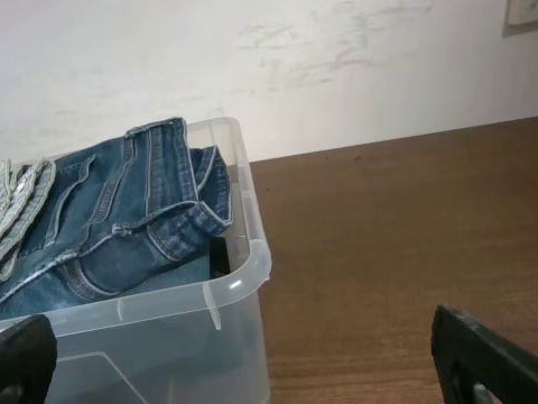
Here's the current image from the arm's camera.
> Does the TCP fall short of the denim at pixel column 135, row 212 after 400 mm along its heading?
no
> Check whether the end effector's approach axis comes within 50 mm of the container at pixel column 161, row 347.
no
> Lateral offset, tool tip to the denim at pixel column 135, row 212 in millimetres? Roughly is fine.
Roughly 69 mm to the left for the denim at pixel column 135, row 212.
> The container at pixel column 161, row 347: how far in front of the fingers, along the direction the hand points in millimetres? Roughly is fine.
I'd say 92 mm.
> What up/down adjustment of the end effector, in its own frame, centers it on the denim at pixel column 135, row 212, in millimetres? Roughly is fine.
For the arm to point straight at the denim at pixel column 135, row 212, its up/down shift in the tool frame is 47 mm down.
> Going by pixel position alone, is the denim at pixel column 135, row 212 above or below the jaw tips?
The denim at pixel column 135, row 212 appears above the jaw tips in the picture.
